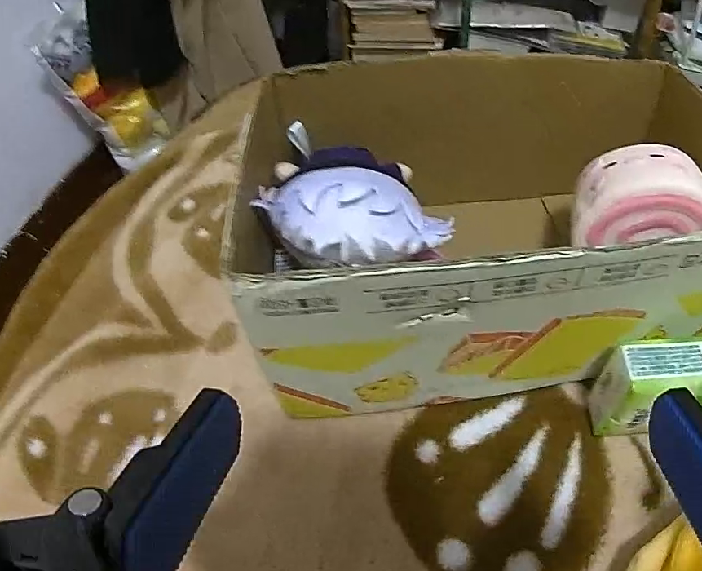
(1) If you stretched a string from the surface at (108, 260) straight to the surface at (358, 343), how long would it be in mm? Leave out the unit.
Solution: 266
(2) Judging from the image, how far is the surface at (31, 364) from the surface at (167, 245) in mm? Leave out the unit.
Solution: 139
(3) how far away is the surface at (167, 245) from the camera in this shot
In mm, please. Leave out the unit.
Solution: 358
(4) Is the surface at (293, 211) set back farther from the camera than the surface at (31, 364)?
Solution: No.
(5) Tell me how far it is between the surface at (36, 298) and the surface at (293, 211). In mm, please. Leave out the unit.
Solution: 354
